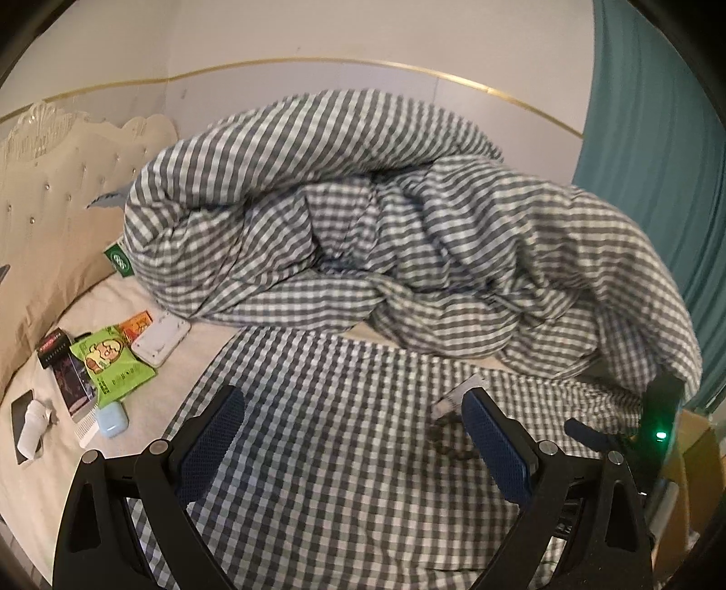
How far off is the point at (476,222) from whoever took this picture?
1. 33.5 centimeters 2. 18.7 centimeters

1

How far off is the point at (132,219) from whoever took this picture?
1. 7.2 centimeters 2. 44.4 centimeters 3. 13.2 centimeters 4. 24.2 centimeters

4

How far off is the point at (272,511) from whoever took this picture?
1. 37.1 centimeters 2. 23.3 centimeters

2

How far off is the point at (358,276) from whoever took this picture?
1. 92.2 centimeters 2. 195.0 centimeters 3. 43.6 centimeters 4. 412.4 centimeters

3

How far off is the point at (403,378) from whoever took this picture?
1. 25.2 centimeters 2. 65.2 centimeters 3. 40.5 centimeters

3

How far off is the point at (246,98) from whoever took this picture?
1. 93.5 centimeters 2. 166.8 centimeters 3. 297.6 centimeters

1

